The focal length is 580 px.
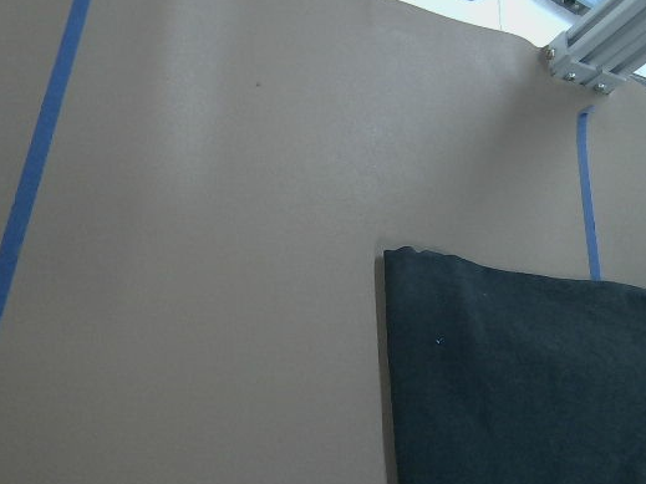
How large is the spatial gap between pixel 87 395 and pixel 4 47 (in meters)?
0.21

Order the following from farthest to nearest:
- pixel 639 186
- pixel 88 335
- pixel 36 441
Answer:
pixel 639 186, pixel 88 335, pixel 36 441

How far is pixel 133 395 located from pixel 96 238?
0.295ft

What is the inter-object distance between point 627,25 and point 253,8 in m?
0.28

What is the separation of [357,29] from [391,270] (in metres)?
0.19

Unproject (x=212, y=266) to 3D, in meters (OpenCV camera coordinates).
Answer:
(-0.066, 0.015, 0.343)

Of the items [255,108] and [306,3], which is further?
[306,3]

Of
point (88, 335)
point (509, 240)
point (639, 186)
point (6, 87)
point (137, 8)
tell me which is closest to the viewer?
point (88, 335)

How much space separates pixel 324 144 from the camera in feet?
1.31

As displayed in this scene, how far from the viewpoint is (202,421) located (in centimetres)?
31.2

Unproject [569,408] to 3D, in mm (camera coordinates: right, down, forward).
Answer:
(166, 112, 391)

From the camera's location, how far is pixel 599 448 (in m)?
0.39

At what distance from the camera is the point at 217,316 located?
0.33 metres

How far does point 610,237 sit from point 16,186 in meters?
0.43

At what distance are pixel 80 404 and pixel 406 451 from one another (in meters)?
0.18

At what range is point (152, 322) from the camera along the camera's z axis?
320 mm

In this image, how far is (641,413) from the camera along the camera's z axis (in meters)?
0.41

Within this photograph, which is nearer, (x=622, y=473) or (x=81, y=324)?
(x=81, y=324)

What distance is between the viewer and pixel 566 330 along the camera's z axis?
415mm

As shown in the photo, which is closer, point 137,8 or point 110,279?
point 110,279

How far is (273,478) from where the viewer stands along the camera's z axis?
0.32 meters

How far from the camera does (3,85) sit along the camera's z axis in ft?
1.10

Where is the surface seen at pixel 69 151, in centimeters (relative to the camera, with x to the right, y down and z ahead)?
(-14.8, -5.3, 33.5)
